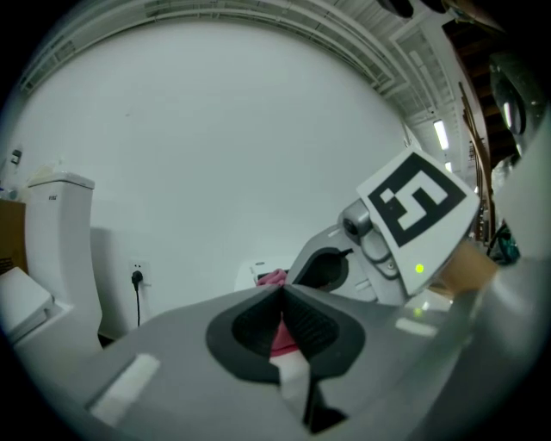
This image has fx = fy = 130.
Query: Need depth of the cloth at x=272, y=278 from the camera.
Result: Around 154 millimetres.
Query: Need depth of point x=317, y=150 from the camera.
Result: Around 565 millimetres.
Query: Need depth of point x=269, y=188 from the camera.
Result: Around 466 millimetres.
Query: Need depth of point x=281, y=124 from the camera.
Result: Around 502 millimetres.
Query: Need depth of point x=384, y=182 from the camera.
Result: Around 83 millimetres.
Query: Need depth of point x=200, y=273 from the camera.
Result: Around 370 millimetres.
